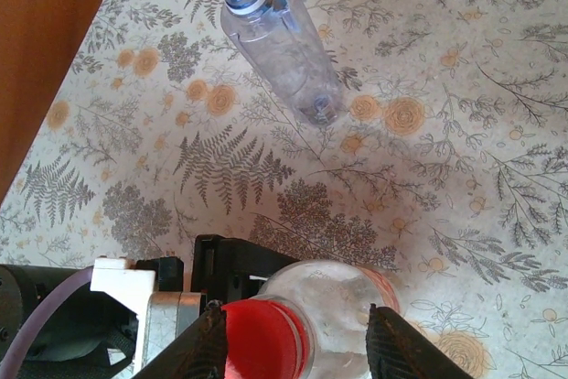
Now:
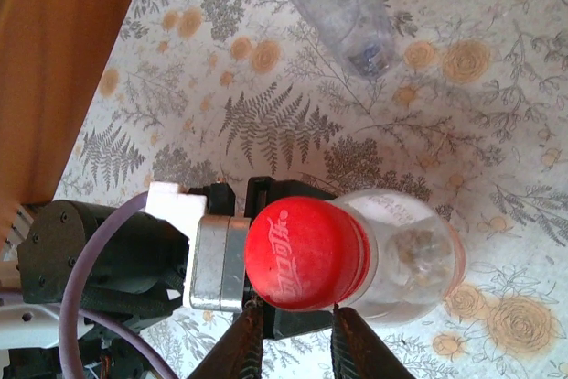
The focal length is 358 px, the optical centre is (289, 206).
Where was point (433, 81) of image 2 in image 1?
[376, 131]
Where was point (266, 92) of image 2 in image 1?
[221, 133]
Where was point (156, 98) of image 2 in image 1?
[109, 133]
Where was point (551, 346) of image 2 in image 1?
[484, 377]
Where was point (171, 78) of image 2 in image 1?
[125, 114]
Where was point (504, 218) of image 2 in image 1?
[441, 259]
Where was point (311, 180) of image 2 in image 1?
[265, 221]
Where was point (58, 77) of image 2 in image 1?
[0, 106]
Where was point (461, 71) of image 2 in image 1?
[401, 124]
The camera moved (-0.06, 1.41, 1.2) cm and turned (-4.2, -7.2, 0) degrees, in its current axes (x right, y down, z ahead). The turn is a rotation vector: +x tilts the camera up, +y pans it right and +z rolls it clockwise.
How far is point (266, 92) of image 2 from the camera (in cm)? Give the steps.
In image 1: (221, 133)
Lens distortion: small
With the camera's turn undone = (221, 133) rotated by (4.2, 7.2, 0) degrees = (266, 107)
Shift in y = 107 − 92 = 15 px
Pixels from centre = 107 − 206 = -99 px
Depth = (focal length × move down − pixels from centre × move ahead) ÷ shift = (358 × 1.41 − (-99) × 1.2) ÷ 15 = (504.78 − (-118.8)) ÷ 15 = 623.58 ÷ 15 = 41.6 cm
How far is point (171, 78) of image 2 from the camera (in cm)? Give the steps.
In image 1: (125, 114)
Lens distortion: small
With the camera's turn undone = (125, 114) rotated by (4.2, 7.2, 0) degrees = (174, 91)
Shift in y = 91 − 78 = 13 px
Pixels from centre = 91 − 206 = -115 px
Depth = (focal length × move down − pixels from centre × move ahead) ÷ shift = (358 × 1.41 − (-115) × 1.2) ÷ 13 = (504.78 − (-138)) ÷ 13 = 642.78 ÷ 13 = 49.4 cm
